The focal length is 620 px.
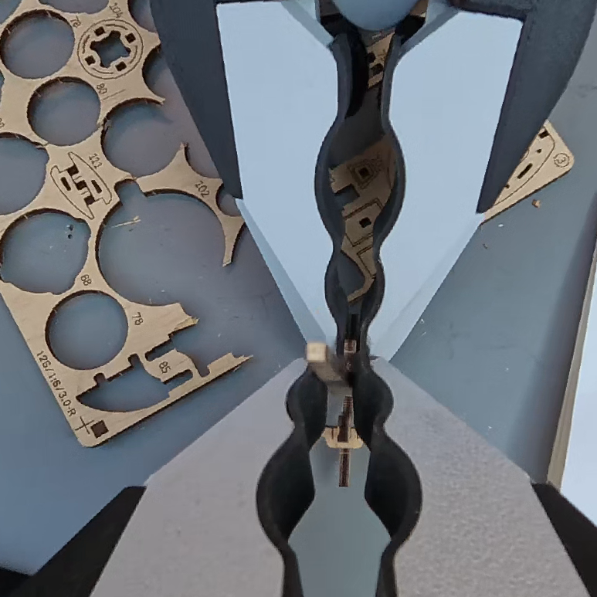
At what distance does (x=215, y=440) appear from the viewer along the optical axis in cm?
10.4

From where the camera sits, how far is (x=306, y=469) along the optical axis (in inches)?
4.00

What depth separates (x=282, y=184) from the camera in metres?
0.156

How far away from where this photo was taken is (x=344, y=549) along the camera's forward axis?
17.9 cm

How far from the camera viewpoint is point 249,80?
14.8 cm

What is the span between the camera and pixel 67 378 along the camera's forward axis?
19.9cm

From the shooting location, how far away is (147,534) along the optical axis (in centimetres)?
8.4
